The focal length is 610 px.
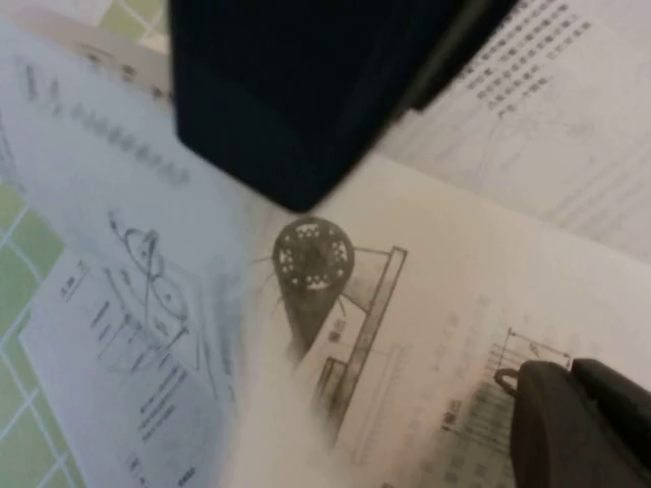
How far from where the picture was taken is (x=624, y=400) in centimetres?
9.3

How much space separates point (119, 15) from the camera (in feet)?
1.176

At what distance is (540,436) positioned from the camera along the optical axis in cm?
9.5

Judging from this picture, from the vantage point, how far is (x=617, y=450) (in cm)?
8.0

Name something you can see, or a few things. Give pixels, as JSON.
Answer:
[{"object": "printed page", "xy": [427, 306]}]

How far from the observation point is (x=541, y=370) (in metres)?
0.105

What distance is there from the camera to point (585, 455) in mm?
79

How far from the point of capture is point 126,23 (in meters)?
0.360

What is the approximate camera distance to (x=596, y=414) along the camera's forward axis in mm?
89
